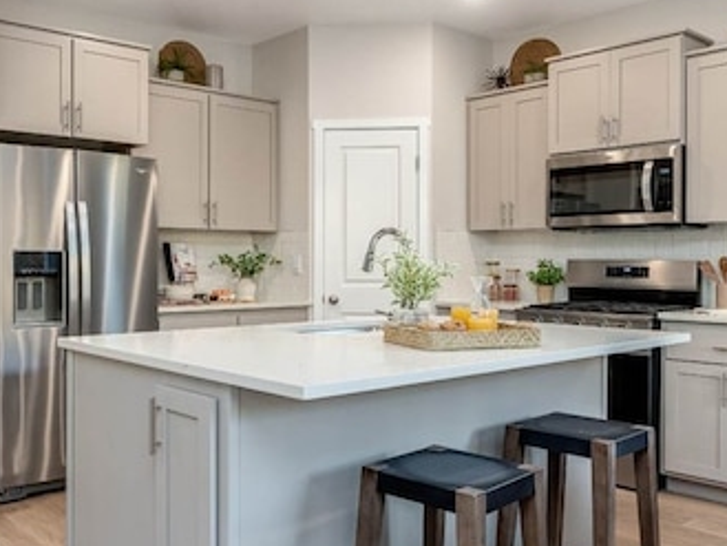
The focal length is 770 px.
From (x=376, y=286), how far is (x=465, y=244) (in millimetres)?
695

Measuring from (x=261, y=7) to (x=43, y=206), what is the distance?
197 cm

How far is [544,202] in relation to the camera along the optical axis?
16.1 feet

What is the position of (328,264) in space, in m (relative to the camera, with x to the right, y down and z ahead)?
(-0.25, -0.06, 5.06)

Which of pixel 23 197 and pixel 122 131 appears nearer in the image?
pixel 23 197

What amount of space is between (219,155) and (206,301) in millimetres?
959

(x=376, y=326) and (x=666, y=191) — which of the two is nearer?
(x=376, y=326)

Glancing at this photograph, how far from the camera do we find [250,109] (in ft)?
16.7

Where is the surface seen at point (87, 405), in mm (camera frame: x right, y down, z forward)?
(-890, 427, 2374)

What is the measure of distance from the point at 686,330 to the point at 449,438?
208cm

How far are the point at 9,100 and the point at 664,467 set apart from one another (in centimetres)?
382

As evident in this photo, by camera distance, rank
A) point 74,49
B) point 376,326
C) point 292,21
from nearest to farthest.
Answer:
point 376,326
point 74,49
point 292,21

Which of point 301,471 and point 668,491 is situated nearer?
point 301,471

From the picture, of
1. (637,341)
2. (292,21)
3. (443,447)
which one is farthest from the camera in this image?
(292,21)

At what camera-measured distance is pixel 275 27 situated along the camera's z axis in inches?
199

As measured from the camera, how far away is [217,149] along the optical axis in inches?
194

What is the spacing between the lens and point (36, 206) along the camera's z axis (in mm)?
3470

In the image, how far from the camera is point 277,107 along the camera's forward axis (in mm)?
5261

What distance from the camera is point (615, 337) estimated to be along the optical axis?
9.24 ft

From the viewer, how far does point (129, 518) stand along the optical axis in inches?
85.7

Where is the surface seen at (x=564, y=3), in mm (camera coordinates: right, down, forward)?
(1177, -1613, 4767)

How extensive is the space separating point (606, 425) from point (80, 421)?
1.69m

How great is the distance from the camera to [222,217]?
4968mm
